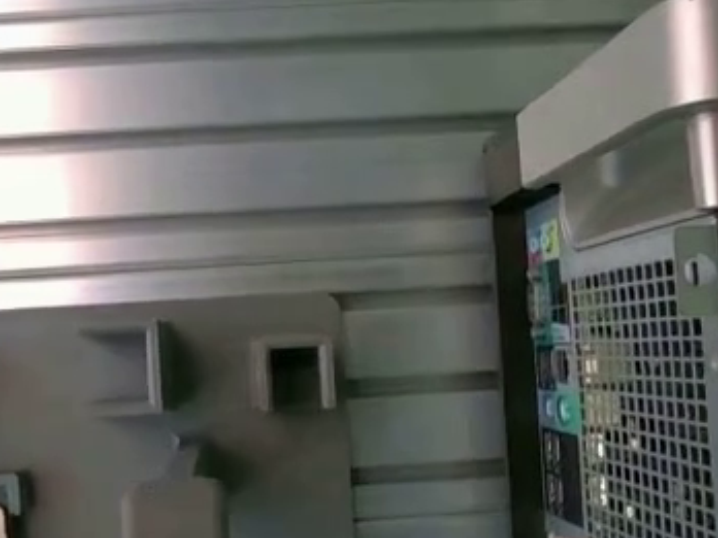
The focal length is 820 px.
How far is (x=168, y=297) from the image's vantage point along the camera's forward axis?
362 millimetres

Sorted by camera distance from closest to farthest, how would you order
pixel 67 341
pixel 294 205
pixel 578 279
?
1. pixel 578 279
2. pixel 67 341
3. pixel 294 205

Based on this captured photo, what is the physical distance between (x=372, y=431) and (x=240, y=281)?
9.1cm

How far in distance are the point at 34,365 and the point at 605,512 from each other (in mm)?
240

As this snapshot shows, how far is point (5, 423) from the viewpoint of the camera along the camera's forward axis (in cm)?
33.9

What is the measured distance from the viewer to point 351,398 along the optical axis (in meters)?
0.371

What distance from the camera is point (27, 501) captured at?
13.26 inches

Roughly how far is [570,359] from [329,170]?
0.134 metres

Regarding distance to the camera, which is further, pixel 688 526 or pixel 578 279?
pixel 578 279

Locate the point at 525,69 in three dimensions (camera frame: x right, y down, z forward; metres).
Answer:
(0.075, -0.092, 0.398)

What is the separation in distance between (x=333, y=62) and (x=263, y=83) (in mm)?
34

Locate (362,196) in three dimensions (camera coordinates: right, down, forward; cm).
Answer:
(0.0, -3.2, 38.1)

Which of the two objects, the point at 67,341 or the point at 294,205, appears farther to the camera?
the point at 294,205

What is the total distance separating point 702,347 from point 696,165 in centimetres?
5.1

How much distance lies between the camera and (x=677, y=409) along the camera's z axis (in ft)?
0.851

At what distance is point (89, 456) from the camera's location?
34.3 cm

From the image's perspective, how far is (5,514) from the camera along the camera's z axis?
322 millimetres

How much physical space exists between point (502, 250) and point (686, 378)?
0.128 m

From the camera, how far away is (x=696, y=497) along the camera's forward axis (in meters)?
0.251

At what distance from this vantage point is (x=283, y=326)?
1.192 ft

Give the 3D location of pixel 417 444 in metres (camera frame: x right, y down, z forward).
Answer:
(0.026, 0.080, 0.374)

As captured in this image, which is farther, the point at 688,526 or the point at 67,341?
the point at 67,341

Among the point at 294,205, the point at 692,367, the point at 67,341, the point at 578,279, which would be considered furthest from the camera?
the point at 294,205
